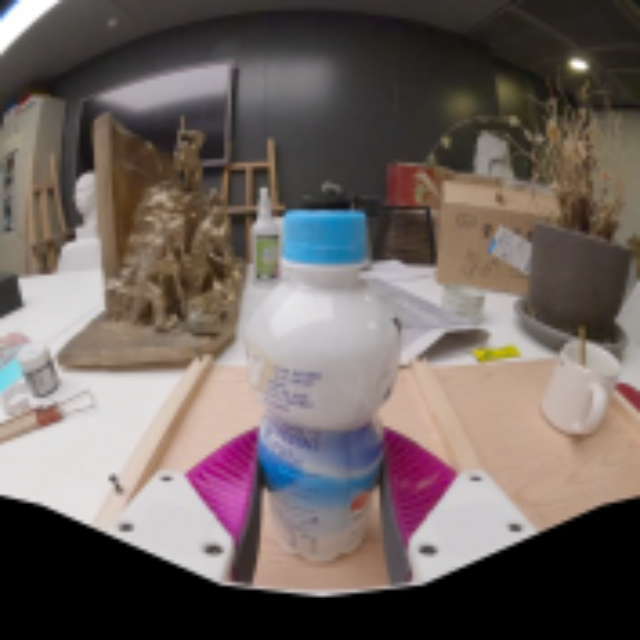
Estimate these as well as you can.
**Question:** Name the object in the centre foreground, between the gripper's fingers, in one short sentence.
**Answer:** It is a white plastic bottle with a blue cap.

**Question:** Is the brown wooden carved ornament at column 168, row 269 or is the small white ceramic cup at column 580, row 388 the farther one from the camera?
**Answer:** the brown wooden carved ornament

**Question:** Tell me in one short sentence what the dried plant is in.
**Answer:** The dried plant is in a dark grey pot.

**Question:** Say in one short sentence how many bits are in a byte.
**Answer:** A byte has eight bits.

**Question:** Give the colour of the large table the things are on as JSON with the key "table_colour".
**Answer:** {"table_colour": "white"}

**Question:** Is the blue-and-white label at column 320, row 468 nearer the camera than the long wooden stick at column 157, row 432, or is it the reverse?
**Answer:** the blue-and-white label

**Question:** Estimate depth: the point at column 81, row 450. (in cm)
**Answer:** approximately 22.6cm

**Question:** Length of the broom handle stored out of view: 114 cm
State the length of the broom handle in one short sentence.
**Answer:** The broom handle is 114 cm long.

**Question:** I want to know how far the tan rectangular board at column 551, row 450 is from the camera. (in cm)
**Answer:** approximately 23.1cm

